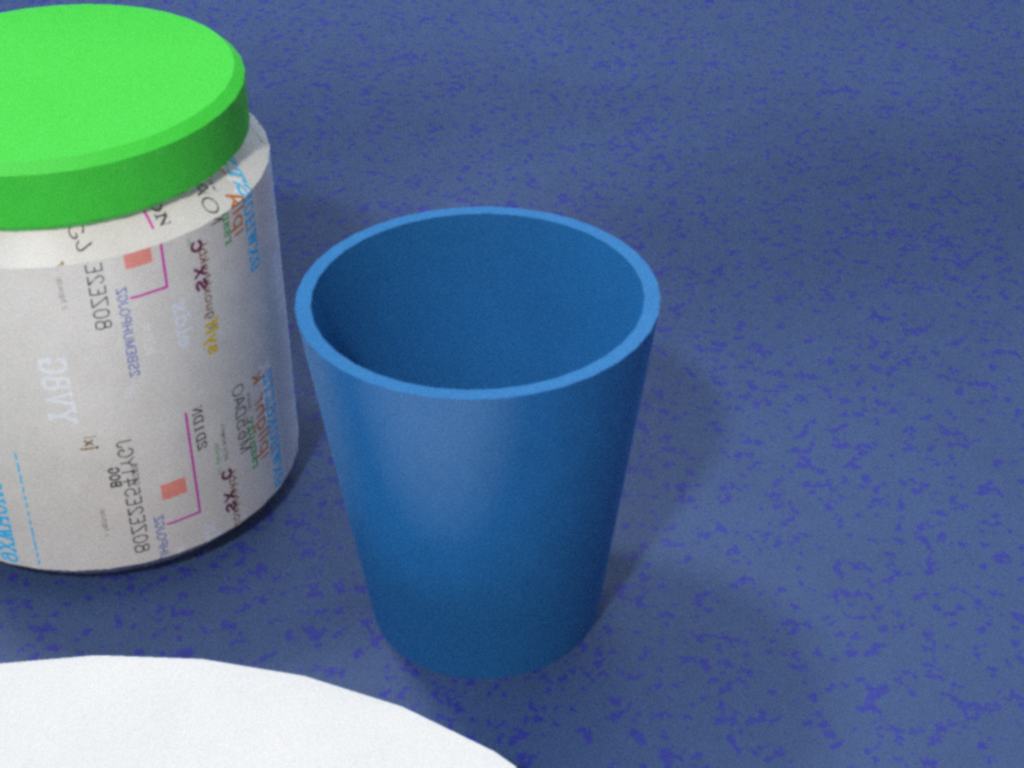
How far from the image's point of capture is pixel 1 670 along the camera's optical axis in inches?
13.10

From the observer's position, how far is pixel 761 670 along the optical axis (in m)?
0.357

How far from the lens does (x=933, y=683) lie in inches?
13.90

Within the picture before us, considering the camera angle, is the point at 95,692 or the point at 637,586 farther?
the point at 637,586

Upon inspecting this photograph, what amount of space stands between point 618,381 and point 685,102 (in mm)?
280

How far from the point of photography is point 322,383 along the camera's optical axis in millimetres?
322

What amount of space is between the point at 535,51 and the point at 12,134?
0.999 ft

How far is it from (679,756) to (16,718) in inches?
4.98

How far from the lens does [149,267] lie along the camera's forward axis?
0.341m

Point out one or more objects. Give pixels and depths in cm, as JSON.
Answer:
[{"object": "cup", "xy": [480, 469], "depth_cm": 31.5}]

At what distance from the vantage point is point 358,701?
32.5 centimetres

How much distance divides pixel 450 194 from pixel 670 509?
16.3 cm

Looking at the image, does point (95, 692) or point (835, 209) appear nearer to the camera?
point (95, 692)

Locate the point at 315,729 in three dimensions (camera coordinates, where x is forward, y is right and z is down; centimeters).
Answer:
(32.2, -3.6, 6.4)

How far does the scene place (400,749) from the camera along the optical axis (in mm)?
317

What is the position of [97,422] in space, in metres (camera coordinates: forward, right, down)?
(0.355, -0.085, 0.008)

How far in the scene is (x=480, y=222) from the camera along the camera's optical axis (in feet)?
1.177

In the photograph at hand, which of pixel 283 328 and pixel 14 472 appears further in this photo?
pixel 283 328
